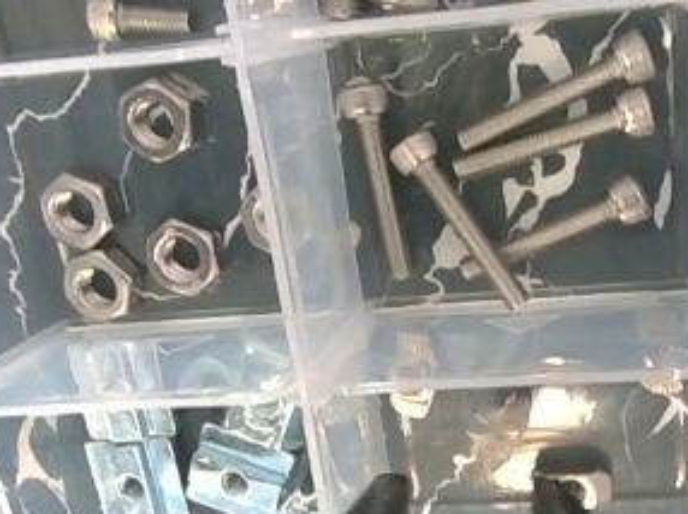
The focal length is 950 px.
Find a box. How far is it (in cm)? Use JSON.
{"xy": [369, 366], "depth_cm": 15.9}
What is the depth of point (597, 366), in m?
0.15
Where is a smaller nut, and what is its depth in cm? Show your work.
Pixel: (184, 250)
Edge pixels: (182, 222), (182, 294)
Span in the image = 294 - 222 = 72 px
Real span ≈ 1.4 cm
Distance from the camera = focal length × real span / span in the image = 950 × 1.4 / 72 = 18.5 cm
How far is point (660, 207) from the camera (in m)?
0.16
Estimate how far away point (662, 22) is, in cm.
15.4
